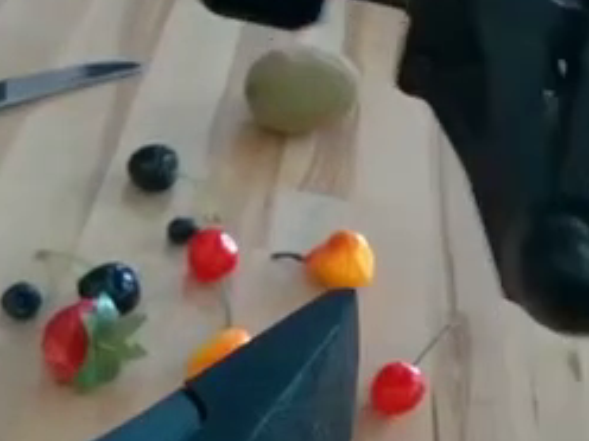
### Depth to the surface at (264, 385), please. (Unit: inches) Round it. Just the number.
3

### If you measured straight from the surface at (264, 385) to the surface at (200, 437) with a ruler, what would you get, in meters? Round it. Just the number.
0.01

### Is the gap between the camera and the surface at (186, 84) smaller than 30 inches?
yes

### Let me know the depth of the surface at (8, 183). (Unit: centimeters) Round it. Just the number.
40

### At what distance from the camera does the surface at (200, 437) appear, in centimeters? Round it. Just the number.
7

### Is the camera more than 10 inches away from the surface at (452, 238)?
yes

